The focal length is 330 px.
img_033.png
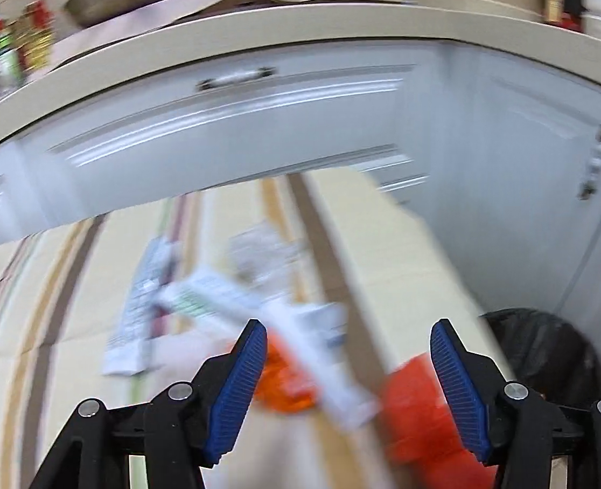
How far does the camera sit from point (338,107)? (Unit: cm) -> The depth at point (338,107) is 54.6 centimeters.
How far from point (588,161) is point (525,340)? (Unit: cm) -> The actual distance between point (525,340) and point (588,161) is close to 31.6 centimeters.
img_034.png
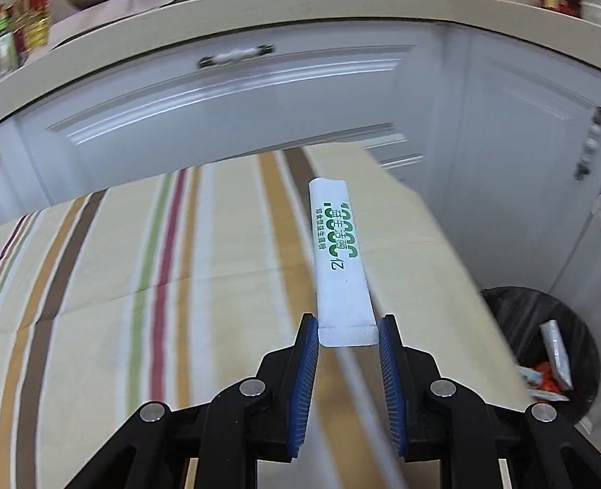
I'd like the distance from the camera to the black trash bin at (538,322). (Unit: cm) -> Relative to the camera, the black trash bin at (538,322) sits at a depth of 45.5 centimeters.
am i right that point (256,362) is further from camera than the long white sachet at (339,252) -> yep
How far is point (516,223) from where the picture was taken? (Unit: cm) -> As far as I can tell, point (516,223) is 53.0 centimeters from the camera.
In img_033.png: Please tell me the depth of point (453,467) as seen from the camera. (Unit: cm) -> The camera sees point (453,467) at a depth of 11.5 centimeters.
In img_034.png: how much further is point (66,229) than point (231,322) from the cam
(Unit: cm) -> Point (66,229) is more remote from the camera than point (231,322) by 12.2 centimeters.
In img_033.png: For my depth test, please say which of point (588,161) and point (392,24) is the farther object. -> Of point (588,161) and point (392,24), the one with the larger depth is point (392,24).
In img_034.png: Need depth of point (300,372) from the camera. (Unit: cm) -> The estimated depth of point (300,372) from the camera is 8.8 centimeters.
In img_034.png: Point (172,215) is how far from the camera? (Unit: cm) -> The distance between the lens and point (172,215) is 34.0 centimeters.
